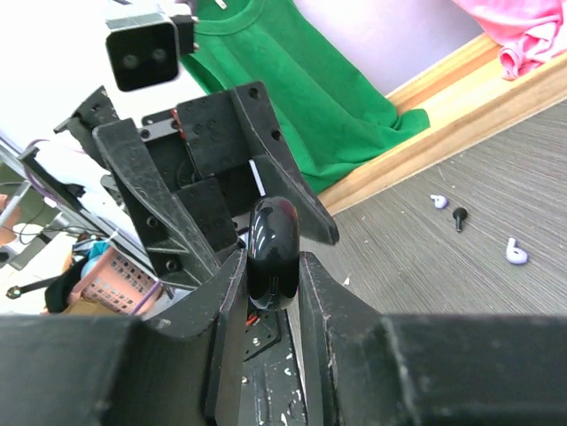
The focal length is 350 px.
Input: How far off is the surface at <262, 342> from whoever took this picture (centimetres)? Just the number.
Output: 47.8
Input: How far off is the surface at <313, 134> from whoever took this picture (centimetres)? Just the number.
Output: 59.2
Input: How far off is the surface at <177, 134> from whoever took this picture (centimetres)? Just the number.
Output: 22.6
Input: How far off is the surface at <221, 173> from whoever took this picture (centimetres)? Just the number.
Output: 23.7
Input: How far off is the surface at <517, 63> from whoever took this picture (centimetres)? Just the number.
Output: 49.5
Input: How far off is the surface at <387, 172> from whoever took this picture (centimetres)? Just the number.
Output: 53.8
